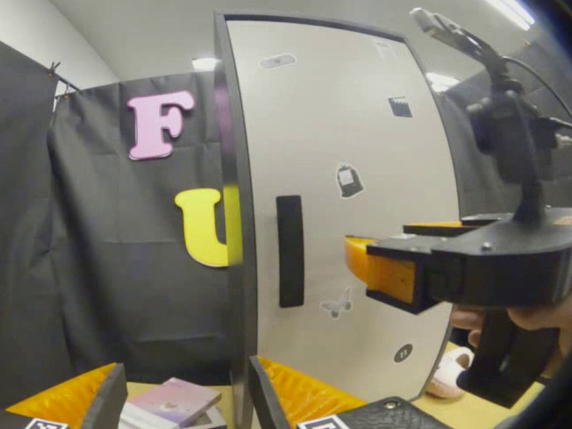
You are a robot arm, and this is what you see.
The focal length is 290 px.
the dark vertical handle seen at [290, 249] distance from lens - 38 centimetres
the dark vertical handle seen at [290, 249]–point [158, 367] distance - 88 centimetres
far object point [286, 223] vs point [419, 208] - Point [419, 208]
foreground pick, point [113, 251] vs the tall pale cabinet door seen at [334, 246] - The tall pale cabinet door seen at [334, 246]
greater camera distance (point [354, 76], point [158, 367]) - Point [158, 367]
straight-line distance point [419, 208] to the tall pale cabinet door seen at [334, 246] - 18 centimetres
